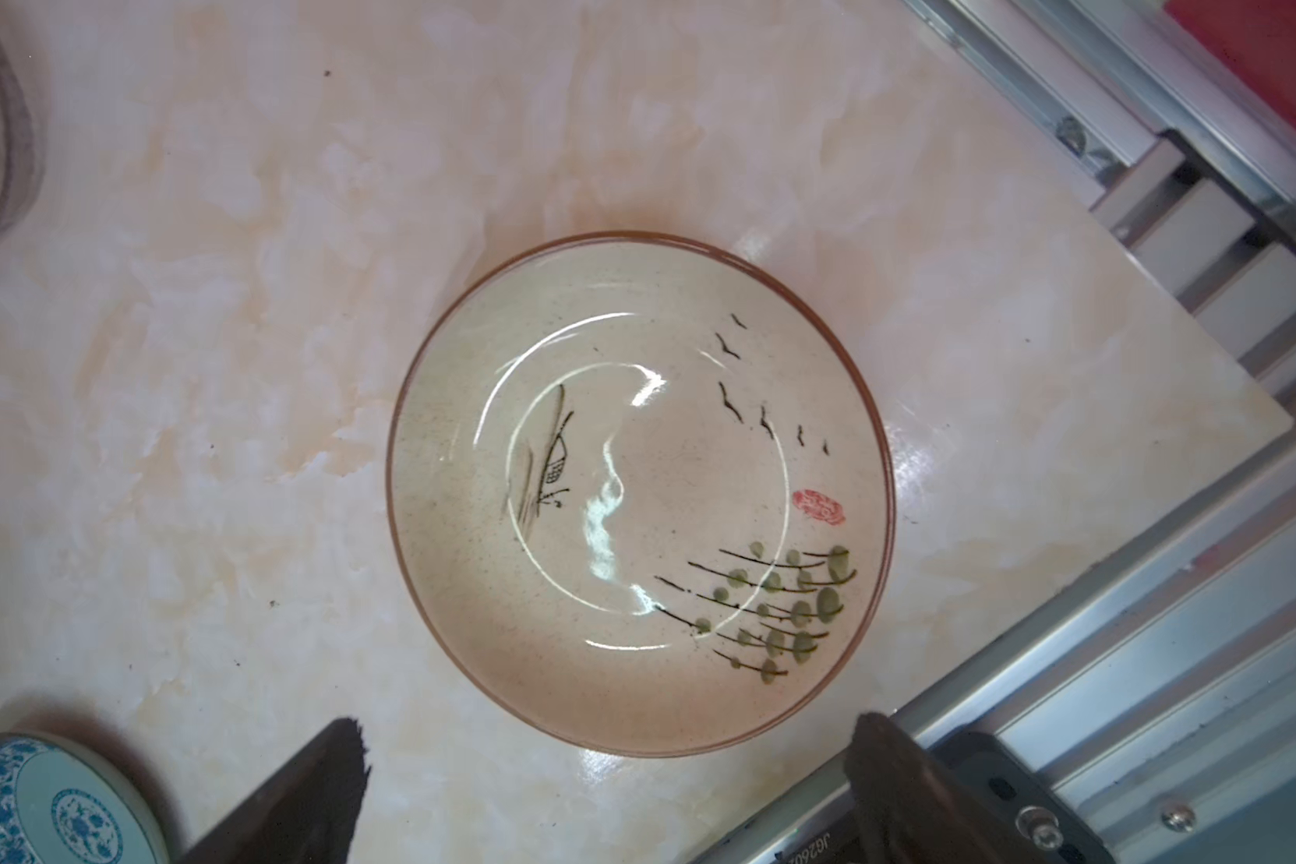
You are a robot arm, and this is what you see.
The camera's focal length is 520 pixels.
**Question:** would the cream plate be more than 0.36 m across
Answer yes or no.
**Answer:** no

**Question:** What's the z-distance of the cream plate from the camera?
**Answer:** 0.210 m

